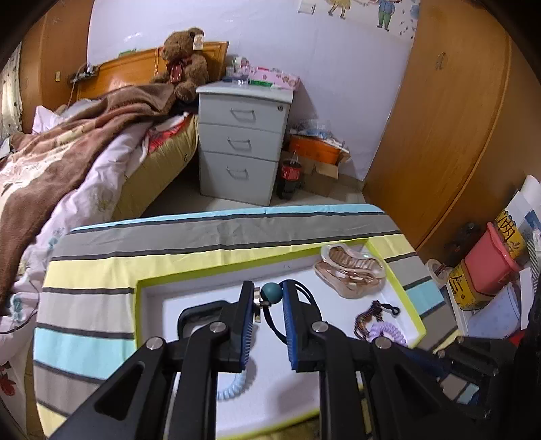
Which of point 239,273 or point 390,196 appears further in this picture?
point 390,196

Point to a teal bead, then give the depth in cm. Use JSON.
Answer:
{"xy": [272, 293], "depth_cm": 11.6}

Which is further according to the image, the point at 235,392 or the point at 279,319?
the point at 279,319

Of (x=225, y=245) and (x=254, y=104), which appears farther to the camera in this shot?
(x=254, y=104)

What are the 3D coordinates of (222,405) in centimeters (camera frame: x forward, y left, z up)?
(12.8, 3.8, -14.7)

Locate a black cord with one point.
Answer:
(270, 321)

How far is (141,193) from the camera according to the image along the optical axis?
0.600 meters

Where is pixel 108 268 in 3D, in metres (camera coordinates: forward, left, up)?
(0.196, 0.193, -0.043)

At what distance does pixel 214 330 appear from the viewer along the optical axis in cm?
7.6

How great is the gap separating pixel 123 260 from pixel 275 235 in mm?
201

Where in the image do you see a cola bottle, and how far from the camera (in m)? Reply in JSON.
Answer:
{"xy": [290, 176], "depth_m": 1.039}

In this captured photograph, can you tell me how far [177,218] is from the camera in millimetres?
269

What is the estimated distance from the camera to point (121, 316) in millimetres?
164

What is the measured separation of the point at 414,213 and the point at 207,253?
33.06 inches

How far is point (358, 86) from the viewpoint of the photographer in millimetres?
931

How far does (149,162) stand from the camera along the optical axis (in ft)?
2.013

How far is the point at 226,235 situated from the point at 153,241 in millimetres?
95

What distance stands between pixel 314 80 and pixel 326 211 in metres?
1.079

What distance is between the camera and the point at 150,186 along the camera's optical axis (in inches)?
25.22

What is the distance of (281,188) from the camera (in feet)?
3.625
